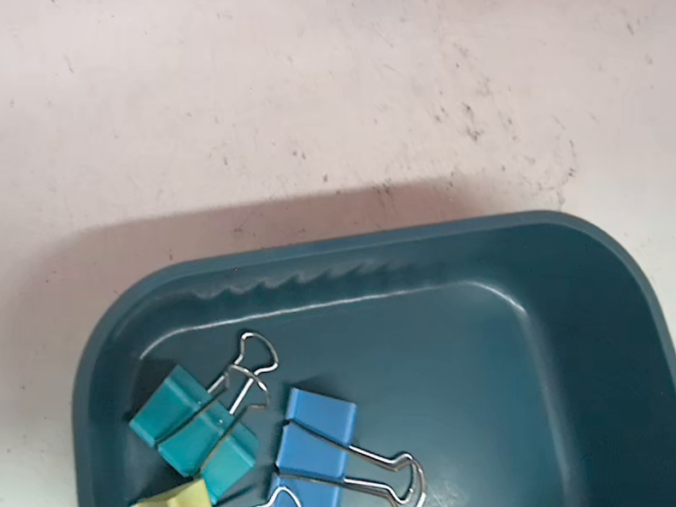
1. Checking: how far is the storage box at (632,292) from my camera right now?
11.0 inches
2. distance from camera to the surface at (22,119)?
10.2 inches
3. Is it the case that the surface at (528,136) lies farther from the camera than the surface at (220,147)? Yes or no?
Yes
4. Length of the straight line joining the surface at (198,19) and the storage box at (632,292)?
9.4 inches
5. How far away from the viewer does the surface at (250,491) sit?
10.3 inches
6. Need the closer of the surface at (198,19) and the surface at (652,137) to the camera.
The surface at (198,19)
